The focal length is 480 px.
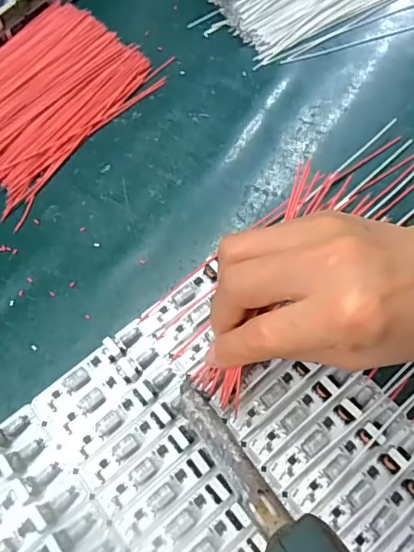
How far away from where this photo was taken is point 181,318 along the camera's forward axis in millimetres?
281

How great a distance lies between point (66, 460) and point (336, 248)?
172 mm

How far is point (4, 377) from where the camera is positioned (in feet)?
0.87

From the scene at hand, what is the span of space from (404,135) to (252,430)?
0.731 ft

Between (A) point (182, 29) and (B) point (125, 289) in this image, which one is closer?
(B) point (125, 289)

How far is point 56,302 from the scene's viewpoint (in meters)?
0.28

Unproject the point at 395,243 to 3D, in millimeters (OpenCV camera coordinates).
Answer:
(83, -15, 220)

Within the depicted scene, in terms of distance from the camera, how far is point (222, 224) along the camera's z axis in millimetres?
311

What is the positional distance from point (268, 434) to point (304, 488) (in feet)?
0.10

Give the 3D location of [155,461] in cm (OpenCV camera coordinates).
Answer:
(-2.7, 9.5, 25.1)

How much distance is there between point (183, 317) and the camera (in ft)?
0.92

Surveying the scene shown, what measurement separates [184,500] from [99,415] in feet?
0.20

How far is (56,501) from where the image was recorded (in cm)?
24.1

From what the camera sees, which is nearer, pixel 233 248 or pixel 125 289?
pixel 233 248

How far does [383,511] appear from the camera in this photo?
0.795 ft

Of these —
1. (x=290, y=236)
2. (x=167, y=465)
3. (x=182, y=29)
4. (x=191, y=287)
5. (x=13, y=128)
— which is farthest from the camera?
(x=182, y=29)

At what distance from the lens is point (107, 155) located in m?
0.33

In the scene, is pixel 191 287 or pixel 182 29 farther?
pixel 182 29

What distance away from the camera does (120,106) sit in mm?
341

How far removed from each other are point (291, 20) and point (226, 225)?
184mm

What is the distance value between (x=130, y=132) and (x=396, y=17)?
0.23 meters

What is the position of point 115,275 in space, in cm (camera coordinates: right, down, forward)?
(-5.6, -0.1, 29.3)

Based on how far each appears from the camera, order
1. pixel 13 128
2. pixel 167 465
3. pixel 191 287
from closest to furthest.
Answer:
pixel 167 465, pixel 191 287, pixel 13 128
